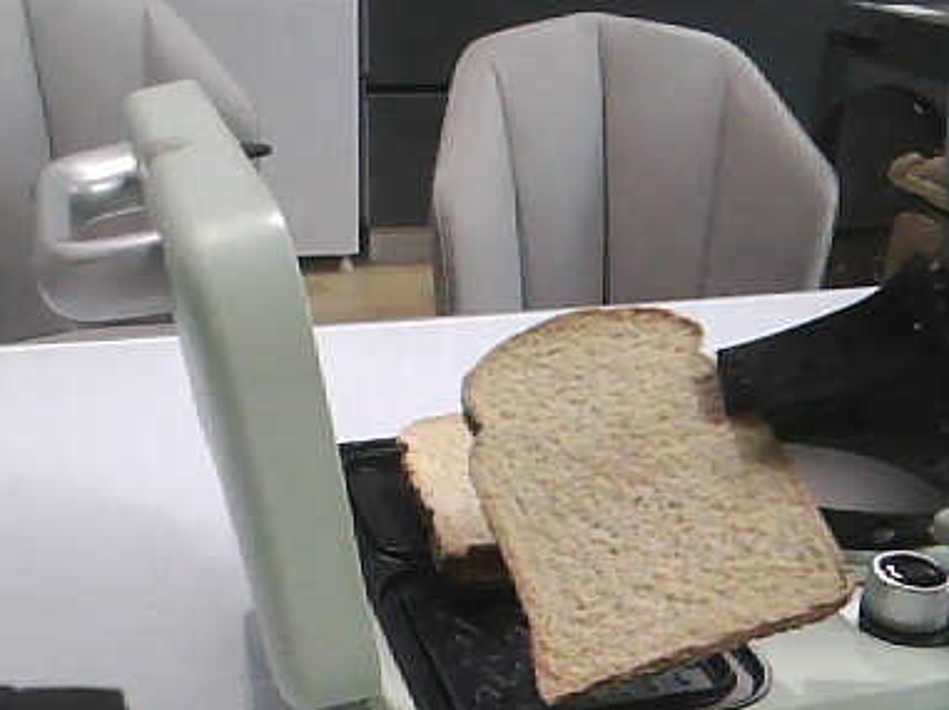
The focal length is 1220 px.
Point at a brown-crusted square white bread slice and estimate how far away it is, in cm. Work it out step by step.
Pixel: (661, 531)
Edge pixels: (494, 529), (774, 441)
Size in pixels = sqrt((774 - 494)**2 + (529 - 441)**2) = 294 px
Actual size ~ 9.6 cm
Distance from the camera = focal length * actual size / size in pixels = 1220 * 9.6 / 294 = 39.8 cm
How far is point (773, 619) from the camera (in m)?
0.366
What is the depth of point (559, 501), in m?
0.403
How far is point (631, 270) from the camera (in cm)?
147.0
